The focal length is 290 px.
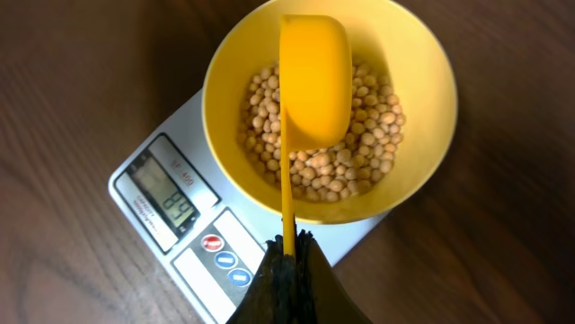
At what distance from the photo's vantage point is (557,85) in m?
0.213

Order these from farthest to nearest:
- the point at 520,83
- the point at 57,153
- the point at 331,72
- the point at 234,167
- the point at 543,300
the point at 57,153 → the point at 520,83 → the point at 543,300 → the point at 234,167 → the point at 331,72

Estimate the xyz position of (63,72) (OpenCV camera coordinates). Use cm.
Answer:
(-19.3, -7.7, 25.2)

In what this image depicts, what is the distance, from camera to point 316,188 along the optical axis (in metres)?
0.168

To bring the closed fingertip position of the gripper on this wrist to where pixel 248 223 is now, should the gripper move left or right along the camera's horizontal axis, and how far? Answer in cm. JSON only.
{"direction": "left", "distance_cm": 2.3}

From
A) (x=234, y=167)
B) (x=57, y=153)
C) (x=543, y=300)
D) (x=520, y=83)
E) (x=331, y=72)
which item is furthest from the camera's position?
(x=57, y=153)

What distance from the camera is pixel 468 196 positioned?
0.202 metres

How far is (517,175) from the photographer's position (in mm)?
202

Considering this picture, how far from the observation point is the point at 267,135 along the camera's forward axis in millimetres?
171

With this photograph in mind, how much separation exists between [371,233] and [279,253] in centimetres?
13.0

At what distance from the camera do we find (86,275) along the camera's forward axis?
21.4 cm

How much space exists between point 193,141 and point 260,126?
5.9cm

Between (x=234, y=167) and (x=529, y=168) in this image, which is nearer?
(x=234, y=167)

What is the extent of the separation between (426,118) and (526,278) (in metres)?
0.138

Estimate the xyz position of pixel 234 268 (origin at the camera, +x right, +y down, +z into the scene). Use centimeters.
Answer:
(-3.2, 6.9, 18.7)

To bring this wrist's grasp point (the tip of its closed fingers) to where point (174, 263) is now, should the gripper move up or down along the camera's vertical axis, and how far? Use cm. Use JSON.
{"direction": "down", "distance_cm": 3.4}

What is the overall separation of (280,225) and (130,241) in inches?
4.65

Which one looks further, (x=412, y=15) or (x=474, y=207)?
(x=474, y=207)

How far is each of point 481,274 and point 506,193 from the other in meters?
0.058

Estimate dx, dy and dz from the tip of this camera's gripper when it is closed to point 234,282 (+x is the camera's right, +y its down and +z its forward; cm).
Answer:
(-3.2, 4.3, 9.1)

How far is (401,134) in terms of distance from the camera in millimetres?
167

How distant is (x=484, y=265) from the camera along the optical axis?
19.2 centimetres

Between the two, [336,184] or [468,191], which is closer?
[336,184]

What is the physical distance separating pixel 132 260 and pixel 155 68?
0.154m

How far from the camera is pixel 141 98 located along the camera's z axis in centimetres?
24.0

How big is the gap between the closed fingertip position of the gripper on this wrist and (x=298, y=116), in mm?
59

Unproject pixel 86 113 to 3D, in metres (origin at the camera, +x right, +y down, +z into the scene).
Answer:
(-0.165, -0.039, 0.242)
